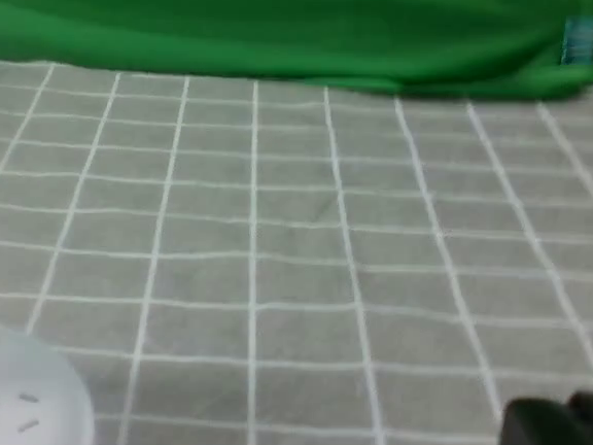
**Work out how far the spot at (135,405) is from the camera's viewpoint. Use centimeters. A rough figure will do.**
Maybe 36 centimeters.

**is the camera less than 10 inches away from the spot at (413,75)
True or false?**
False

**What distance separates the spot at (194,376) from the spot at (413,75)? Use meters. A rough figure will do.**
Estimated: 0.34 meters.

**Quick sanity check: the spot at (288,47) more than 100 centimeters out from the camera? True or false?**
False

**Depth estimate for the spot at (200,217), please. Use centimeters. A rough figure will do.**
I'd estimate 48 centimeters.

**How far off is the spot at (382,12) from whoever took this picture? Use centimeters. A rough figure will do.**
The camera is 63 centimeters from the spot at (382,12).

